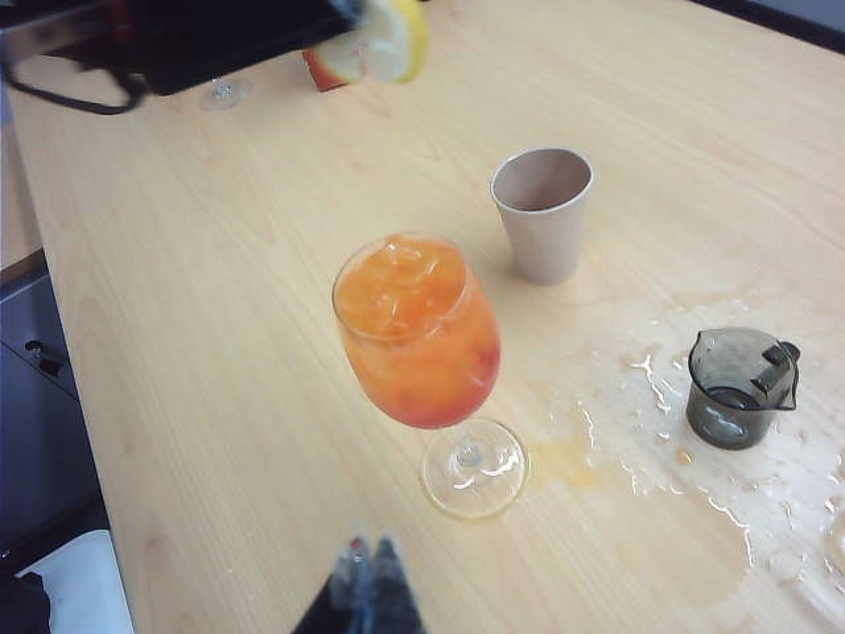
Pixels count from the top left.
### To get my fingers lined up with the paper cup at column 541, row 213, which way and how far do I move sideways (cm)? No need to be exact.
right 8 centimeters

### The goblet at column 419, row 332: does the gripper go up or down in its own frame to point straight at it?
down

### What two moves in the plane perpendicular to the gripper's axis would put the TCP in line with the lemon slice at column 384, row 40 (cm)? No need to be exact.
left 1 centimeter, then up 5 centimeters

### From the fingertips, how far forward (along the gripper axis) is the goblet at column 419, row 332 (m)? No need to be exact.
0.15 meters

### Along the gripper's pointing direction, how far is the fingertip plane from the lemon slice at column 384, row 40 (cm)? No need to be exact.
19 centimeters

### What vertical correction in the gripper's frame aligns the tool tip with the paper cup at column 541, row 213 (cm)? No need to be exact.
down 8 centimeters

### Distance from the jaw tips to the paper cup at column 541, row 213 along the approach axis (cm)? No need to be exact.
35 centimeters

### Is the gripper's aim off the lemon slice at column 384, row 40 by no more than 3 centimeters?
no

